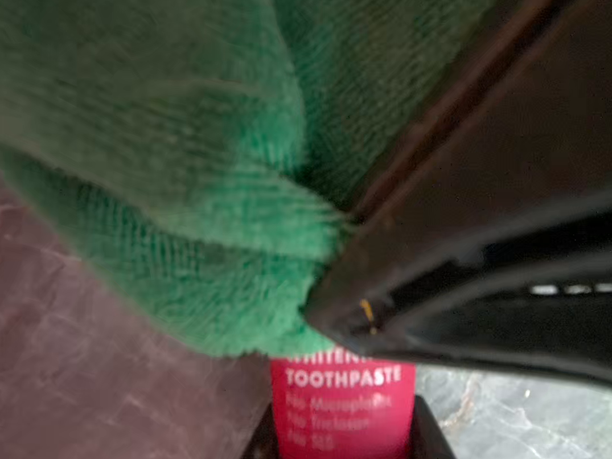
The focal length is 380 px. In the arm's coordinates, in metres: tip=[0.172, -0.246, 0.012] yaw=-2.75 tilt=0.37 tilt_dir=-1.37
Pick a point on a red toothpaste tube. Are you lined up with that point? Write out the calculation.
Red toothpaste tube: pixel (339, 393)
Where the gripper would land: (347, 416)
Error right in the image ≈ -0.003 m
Error up in the image ≈ 0.020 m
Image right, in the arm's axes = (cos(yaw), sin(yaw)) = (cos(-2.75), sin(-2.75)) = (-0.924, -0.382)
Image up, in the arm's axes = (-sin(yaw), cos(yaw)) = (0.382, -0.924)
Move = error right × image right + error up × image up = -0.003 × (-0.924, -0.382) + 0.020 × (0.382, -0.924) = (0.010, -0.017) m
Goal = tip + move = (0.172, -0.246) + (0.010, -0.017) = (0.182, -0.263) m
Distance to move = √(0.010² + (-0.017)²) = 0.01972 m
Lined up (within 0.02 m)? 0.01972 < 0.02, so yes
